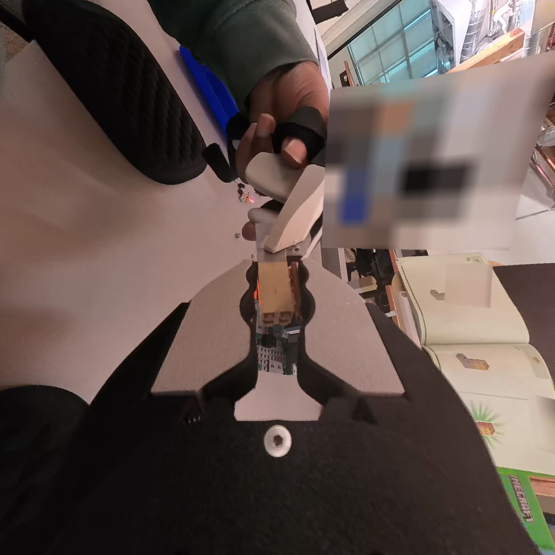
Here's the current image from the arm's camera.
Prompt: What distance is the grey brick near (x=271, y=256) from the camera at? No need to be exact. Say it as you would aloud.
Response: Thirteen centimetres

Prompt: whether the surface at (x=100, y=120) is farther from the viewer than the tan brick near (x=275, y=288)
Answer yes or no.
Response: Yes

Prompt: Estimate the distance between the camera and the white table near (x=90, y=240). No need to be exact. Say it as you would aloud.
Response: Twenty centimetres

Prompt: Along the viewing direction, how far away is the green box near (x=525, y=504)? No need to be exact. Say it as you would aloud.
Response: Thirty-seven centimetres

